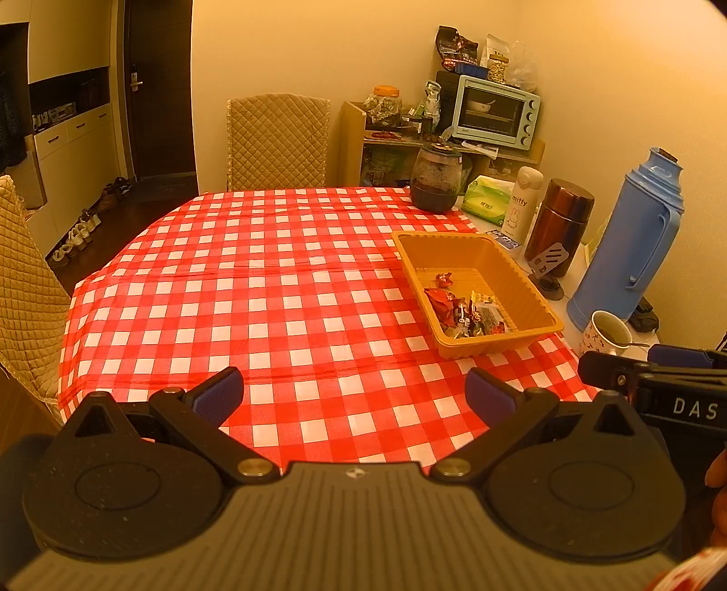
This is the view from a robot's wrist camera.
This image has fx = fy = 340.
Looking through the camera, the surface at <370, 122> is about 136 centimeters away.
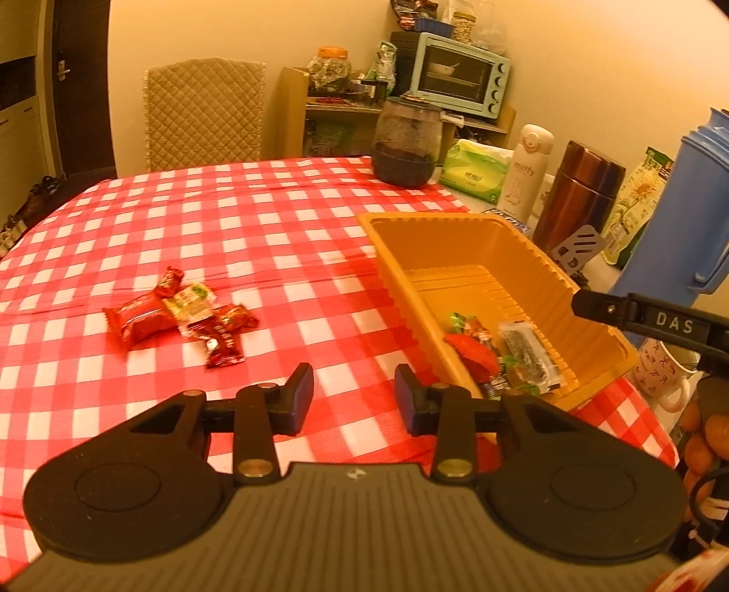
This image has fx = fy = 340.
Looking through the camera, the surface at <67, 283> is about 30 centimeters away.
